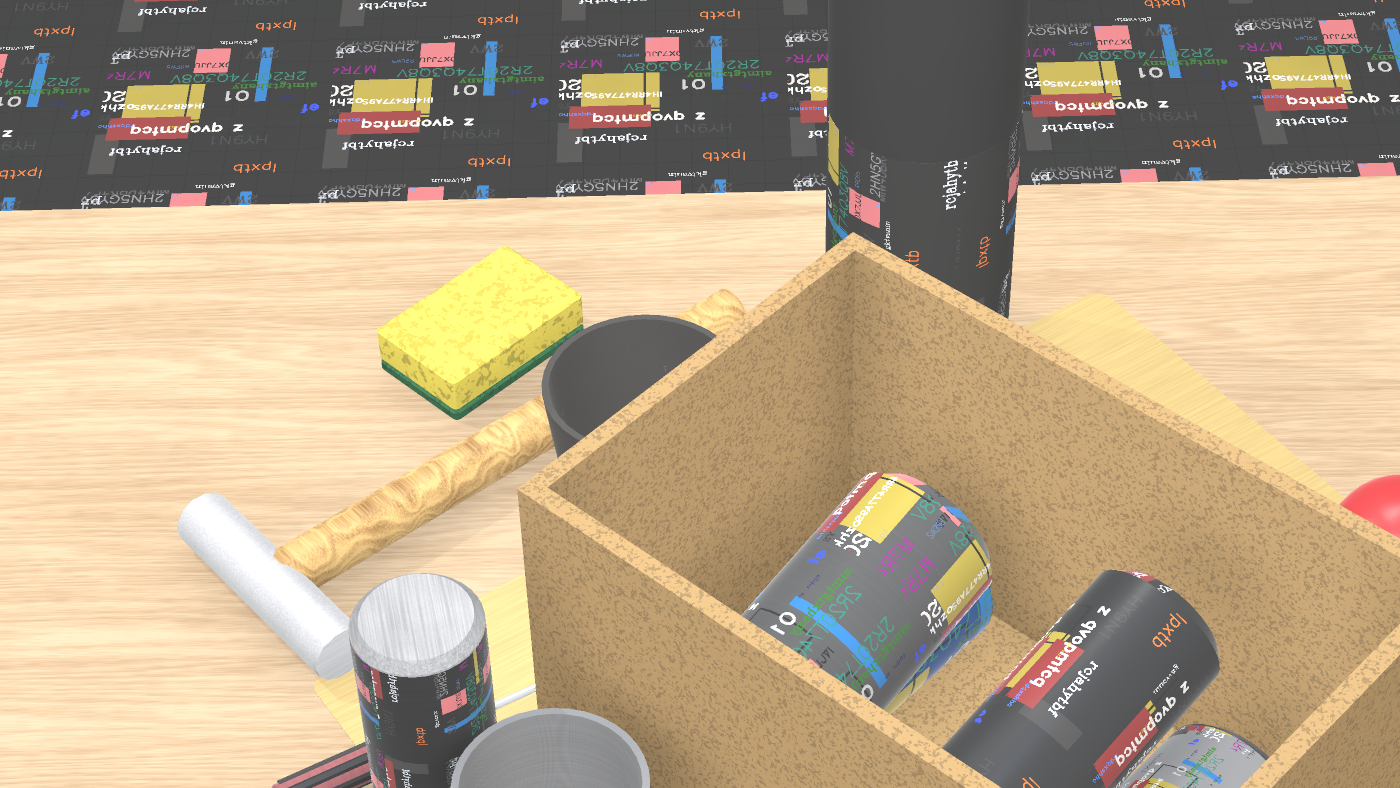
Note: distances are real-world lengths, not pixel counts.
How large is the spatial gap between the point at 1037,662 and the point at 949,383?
151 millimetres

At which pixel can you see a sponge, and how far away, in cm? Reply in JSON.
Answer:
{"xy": [480, 332], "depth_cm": 141.4}

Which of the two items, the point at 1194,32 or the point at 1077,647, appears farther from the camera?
the point at 1194,32

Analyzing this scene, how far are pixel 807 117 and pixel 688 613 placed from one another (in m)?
1.869

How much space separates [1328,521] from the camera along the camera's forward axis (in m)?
1.119

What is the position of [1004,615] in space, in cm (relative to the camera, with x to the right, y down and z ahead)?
(13.4, 9.8, 130.2)

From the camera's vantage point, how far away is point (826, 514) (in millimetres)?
1327

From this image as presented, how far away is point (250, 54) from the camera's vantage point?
302.3 cm

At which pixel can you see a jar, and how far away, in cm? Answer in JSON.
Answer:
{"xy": [877, 585], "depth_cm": 114.2}

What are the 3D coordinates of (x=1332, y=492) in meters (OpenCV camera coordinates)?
(0.292, 0.045, 1.362)

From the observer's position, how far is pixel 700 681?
1.119 m

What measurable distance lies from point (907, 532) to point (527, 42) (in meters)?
1.938

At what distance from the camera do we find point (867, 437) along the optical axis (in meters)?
1.302

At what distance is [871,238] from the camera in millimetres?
1337

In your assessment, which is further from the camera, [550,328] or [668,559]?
[550,328]

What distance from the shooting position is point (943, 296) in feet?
3.976

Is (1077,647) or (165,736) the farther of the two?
(165,736)

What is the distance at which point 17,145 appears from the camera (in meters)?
2.924

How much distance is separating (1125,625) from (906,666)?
0.086 metres
